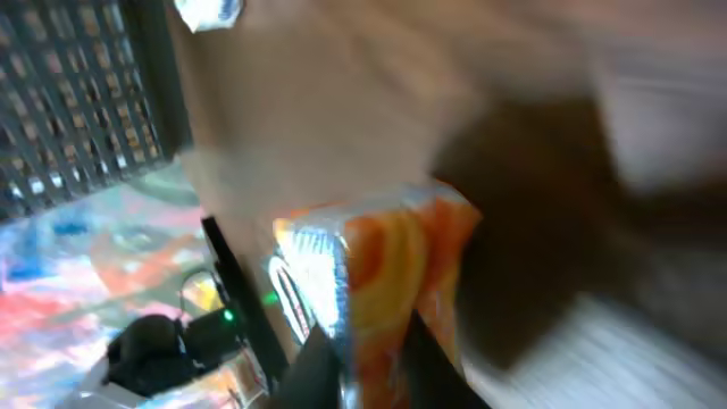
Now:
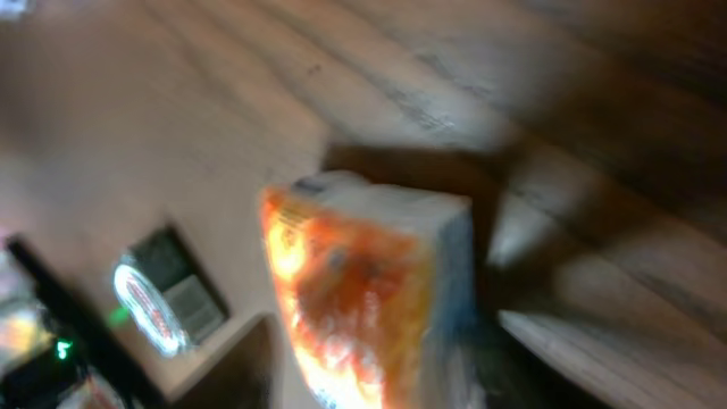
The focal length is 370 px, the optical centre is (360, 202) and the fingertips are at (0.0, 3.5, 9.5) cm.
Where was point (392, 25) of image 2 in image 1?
out of view
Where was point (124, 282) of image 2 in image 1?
[276, 272]
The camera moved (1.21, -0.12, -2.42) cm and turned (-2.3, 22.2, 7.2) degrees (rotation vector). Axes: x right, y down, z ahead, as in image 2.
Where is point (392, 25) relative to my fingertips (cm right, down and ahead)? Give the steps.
Match in image 1: out of view, so can't triangulate
Depth by eye ≈ 8.4 cm
Right of the camera = (x - centre x) · depth / focal length = (392 - 360) · 8.4 / 370 = 0.7 cm
Down from the camera = (y - centre y) · depth / focal length = (25 - 202) · 8.4 / 370 = -4.0 cm
From the fingertips = (right, down, depth) - fingertips = (0.7, -4.0, 8.4) - (0.0, 3.5, 9.5) = (0.7, -7.5, -1.1) cm
Between the fingers? no
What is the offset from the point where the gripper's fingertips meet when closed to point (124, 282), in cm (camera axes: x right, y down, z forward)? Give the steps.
Match in image 1: (276, 272)
Lens distortion: small, but the parallax is too slight for a reliable depth
Depth by eye ≈ 21.4 cm
Right of the camera ≈ -13.8 cm
Down from the camera ≈ 4.7 cm
From the fingertips = (right, down, depth) - fingertips = (-13.8, 4.7, 21.4) - (0.0, 3.5, 9.5) = (-13.8, 1.2, 11.9) cm
Between the fingers? no
